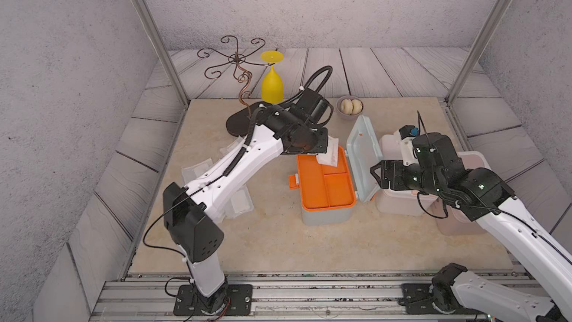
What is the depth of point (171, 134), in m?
1.16
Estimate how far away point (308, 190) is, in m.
0.85
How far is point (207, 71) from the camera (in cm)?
86.4
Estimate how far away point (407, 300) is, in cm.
73.7
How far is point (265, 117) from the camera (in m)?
0.54
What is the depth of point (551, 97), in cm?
76.7
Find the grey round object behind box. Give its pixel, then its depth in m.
(348, 107), 1.126 m
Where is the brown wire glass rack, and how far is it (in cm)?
(241, 120), 115.0 cm
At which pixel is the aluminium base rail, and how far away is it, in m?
(309, 296), 0.755 m
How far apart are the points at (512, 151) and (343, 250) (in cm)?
63.5
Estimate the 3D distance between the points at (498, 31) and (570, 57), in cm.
29.7
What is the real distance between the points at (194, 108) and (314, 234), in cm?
73.8
